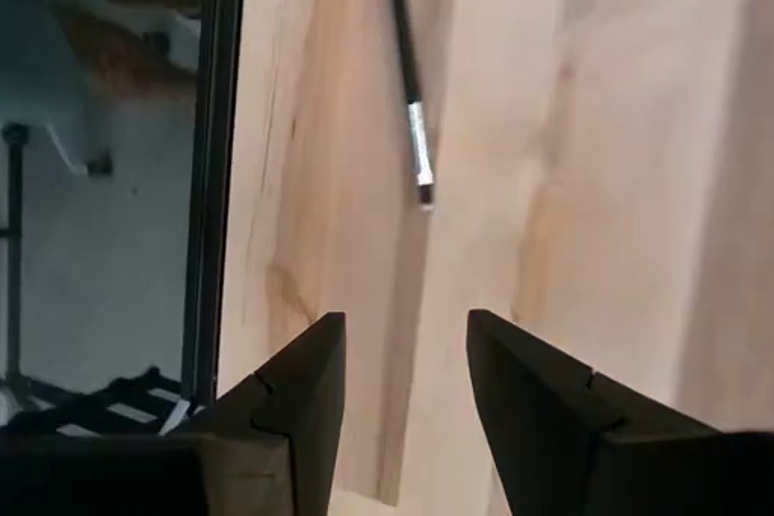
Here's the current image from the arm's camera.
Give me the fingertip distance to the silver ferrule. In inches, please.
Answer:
~4.0 inches.
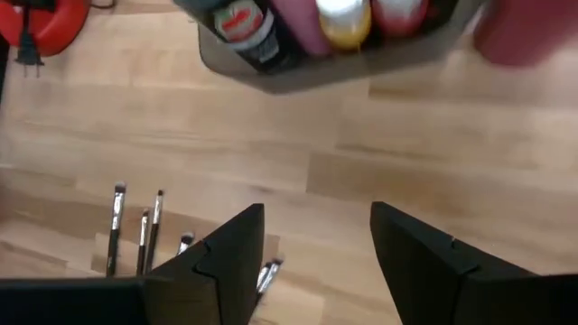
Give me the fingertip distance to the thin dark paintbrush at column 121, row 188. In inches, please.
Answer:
~12.3 inches.
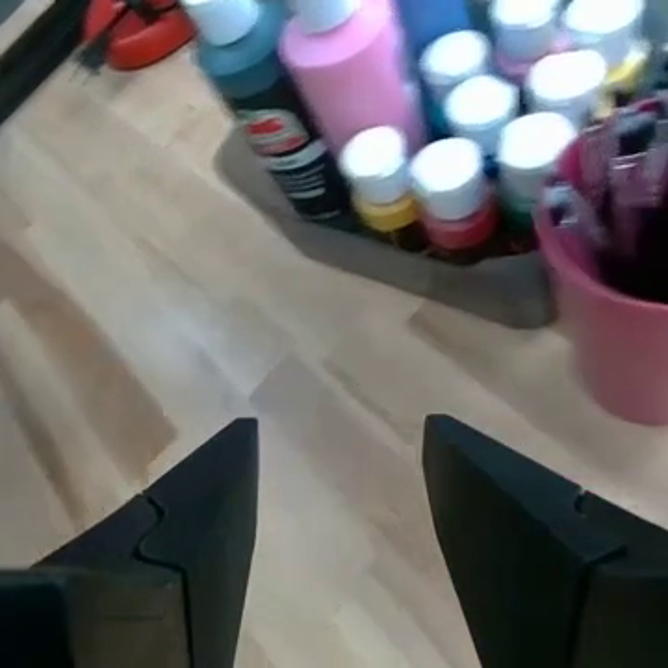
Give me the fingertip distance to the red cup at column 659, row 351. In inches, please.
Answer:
~5.2 inches.
